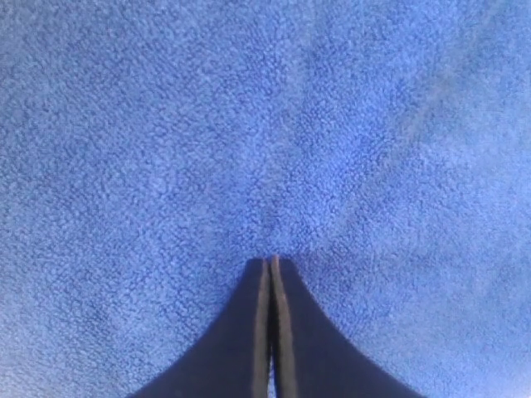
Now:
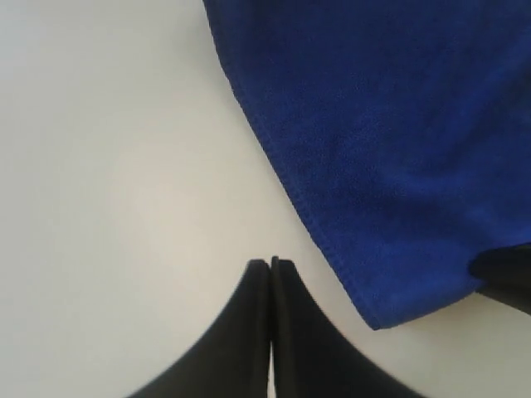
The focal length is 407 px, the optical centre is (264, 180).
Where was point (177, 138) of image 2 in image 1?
out of view
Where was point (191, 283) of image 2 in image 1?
out of view
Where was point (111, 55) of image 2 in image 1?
out of view
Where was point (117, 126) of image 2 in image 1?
out of view
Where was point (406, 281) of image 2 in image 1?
out of view
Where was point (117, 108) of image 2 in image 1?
out of view
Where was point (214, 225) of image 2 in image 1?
out of view
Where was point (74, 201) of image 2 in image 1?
out of view
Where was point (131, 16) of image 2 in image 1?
out of view
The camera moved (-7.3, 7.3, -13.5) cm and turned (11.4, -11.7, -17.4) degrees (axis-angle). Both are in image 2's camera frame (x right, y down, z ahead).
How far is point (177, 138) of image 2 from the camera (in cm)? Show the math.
Same point in image 1: out of view, so can't triangulate
Estimated depth ≈ 24.7 cm
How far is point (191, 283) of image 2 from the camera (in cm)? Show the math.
Same point in image 1: out of view, so can't triangulate
Estimated depth ≈ 24.9 cm
